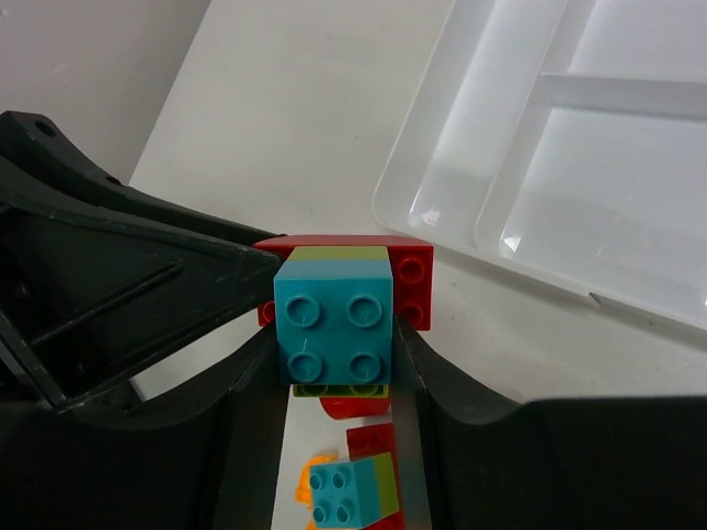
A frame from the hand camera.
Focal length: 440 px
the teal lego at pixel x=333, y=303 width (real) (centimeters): 3.1
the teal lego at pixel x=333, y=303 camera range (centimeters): 11.6
